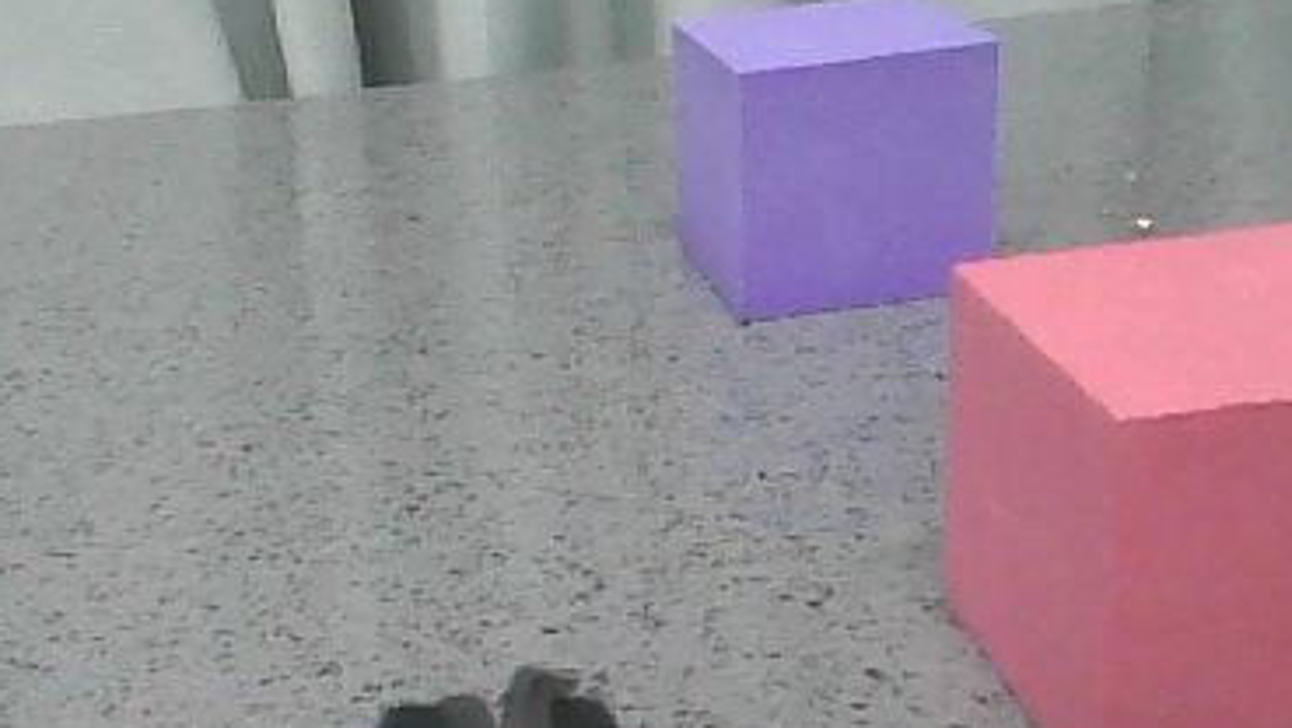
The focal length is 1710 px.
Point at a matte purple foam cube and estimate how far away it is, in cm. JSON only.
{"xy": [838, 155], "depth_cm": 38.7}
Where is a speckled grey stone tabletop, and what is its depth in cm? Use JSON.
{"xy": [1, 533], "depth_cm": 33.6}
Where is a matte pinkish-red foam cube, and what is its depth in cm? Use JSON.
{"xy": [1255, 505], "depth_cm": 21.8}
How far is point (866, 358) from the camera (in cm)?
37.8
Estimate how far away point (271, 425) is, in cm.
37.2
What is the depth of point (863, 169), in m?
0.390
